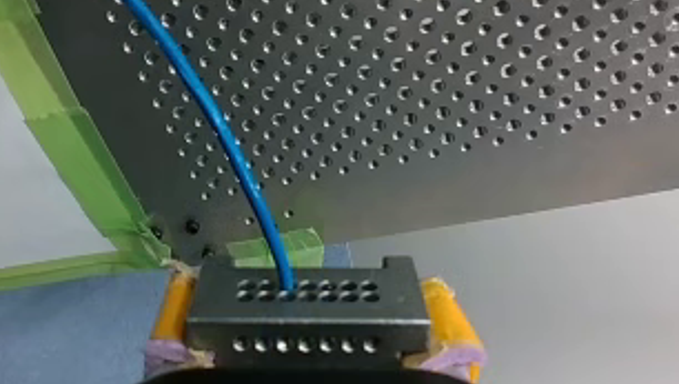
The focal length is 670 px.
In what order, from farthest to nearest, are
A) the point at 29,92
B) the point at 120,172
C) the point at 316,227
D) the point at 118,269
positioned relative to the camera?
the point at 118,269 > the point at 316,227 > the point at 120,172 > the point at 29,92

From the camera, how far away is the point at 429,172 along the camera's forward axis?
44.9 centimetres

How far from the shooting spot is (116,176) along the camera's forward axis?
45.5 cm

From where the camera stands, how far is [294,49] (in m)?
0.388

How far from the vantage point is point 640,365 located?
0.810 m

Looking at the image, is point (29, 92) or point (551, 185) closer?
point (29, 92)

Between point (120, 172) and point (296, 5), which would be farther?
point (120, 172)

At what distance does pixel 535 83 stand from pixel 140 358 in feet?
1.531

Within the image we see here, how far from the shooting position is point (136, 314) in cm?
64.9

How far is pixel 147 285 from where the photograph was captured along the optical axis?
646 millimetres

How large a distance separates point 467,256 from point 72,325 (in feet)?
1.479

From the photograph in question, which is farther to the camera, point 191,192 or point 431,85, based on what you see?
point 191,192

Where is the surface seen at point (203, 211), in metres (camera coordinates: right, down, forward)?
(-0.098, 0.014, 0.476)

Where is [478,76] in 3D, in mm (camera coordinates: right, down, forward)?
(82, -68, 403)

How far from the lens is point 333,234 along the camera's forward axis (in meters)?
0.490

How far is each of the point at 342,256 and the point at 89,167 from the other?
0.944ft

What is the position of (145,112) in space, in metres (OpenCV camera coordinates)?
(-0.123, -0.051, 0.419)

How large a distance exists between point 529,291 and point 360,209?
40.6 centimetres

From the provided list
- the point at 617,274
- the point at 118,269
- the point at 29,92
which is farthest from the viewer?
the point at 617,274

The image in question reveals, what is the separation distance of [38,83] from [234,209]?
0.153 metres

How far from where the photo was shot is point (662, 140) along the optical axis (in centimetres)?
43.0

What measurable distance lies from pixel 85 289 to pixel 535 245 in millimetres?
510

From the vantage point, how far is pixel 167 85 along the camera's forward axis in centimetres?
41.1
